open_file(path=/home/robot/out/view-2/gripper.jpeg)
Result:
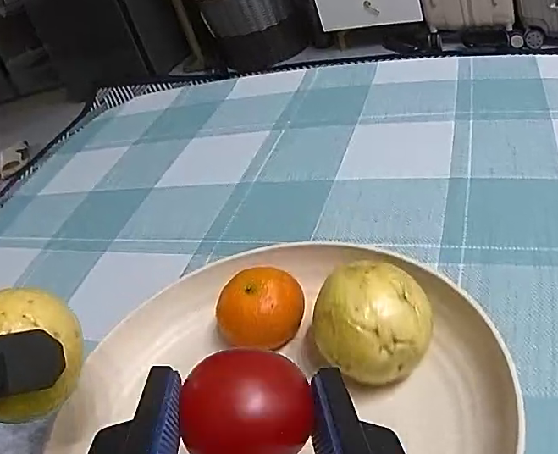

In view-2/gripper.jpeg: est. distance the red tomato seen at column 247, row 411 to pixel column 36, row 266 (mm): 315
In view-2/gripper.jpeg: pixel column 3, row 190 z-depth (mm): 1625
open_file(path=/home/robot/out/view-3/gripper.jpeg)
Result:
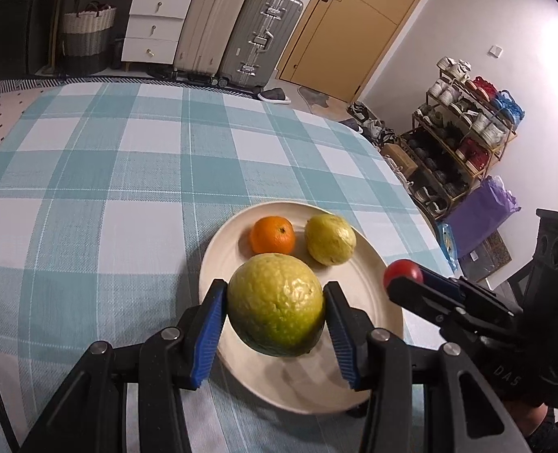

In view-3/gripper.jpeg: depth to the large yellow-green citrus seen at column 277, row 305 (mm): 95
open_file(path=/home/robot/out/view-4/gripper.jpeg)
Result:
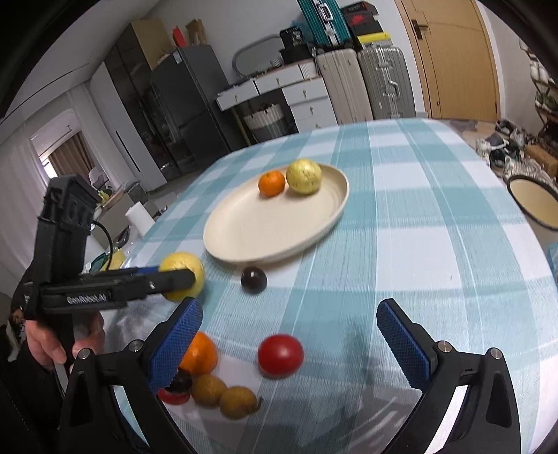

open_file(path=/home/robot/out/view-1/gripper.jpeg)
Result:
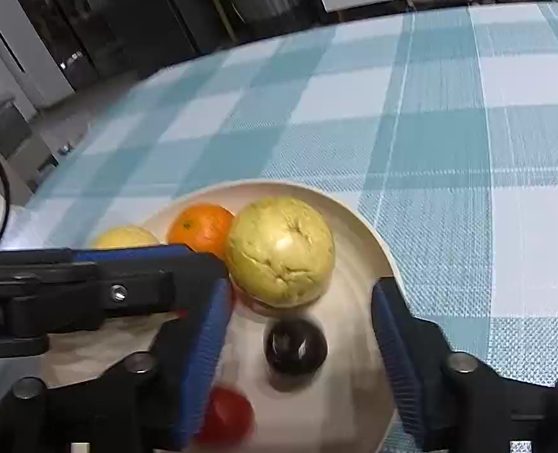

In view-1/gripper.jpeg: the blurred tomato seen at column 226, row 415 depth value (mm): 135
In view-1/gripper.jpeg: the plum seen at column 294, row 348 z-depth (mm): 148
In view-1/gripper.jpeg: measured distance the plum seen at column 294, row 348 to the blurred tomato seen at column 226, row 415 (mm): 37
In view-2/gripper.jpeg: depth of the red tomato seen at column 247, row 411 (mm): 103
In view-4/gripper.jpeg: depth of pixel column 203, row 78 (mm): 1450
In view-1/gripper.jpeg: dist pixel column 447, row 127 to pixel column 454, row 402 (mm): 198
